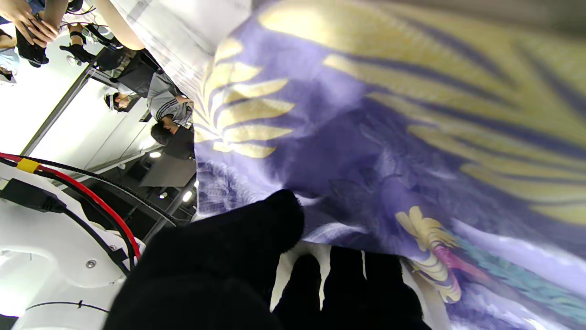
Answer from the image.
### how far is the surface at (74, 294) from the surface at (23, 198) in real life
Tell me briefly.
roughly 3 in

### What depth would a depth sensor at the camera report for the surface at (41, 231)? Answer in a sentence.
I'd estimate 7 in.

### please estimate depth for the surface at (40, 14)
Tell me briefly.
About 36 in.

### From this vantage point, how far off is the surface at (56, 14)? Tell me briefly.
36 in or so.

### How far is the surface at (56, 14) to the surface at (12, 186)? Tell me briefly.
Best guess: 45 in.

